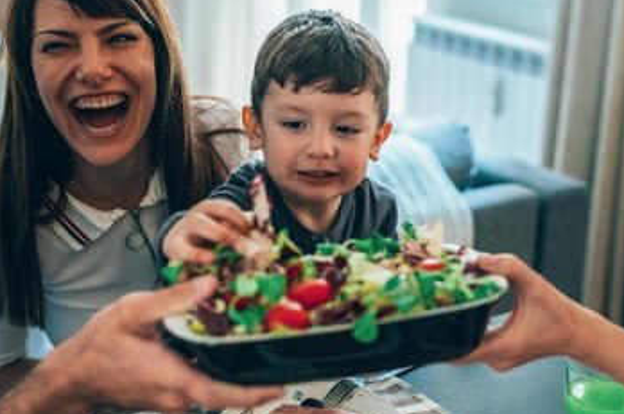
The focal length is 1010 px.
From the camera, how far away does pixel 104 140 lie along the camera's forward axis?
1.65 m

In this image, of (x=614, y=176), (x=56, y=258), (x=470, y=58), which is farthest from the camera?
(x=470, y=58)

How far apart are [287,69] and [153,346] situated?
2.03 feet

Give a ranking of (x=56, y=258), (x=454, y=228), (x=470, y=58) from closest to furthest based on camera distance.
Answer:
(x=56, y=258) → (x=454, y=228) → (x=470, y=58)

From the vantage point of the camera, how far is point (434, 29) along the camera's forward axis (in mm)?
3982

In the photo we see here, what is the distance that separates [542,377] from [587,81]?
1.81 meters

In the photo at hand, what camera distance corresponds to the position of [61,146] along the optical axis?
1.74 metres

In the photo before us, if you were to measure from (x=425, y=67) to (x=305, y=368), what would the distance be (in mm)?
3167

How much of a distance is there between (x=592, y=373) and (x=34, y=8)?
1.03 m

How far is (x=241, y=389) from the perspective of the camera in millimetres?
1031

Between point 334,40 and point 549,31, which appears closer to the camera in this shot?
point 334,40

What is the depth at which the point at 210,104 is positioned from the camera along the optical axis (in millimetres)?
1944

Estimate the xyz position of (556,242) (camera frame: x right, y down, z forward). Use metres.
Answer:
(0.70, 0.10, 2.87)

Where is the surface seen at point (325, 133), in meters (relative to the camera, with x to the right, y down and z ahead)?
(0.02, -0.11, 1.56)

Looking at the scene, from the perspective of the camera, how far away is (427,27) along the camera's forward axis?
4021 millimetres

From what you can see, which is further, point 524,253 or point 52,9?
point 524,253

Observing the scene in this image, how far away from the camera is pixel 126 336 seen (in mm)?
1097

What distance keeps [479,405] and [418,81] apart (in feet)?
9.28

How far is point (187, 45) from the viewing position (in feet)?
17.0

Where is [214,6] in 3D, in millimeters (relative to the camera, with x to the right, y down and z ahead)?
(-482, -992, 5044)

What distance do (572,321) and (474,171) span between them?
1.86m

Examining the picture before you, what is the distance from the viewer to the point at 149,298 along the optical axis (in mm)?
1108
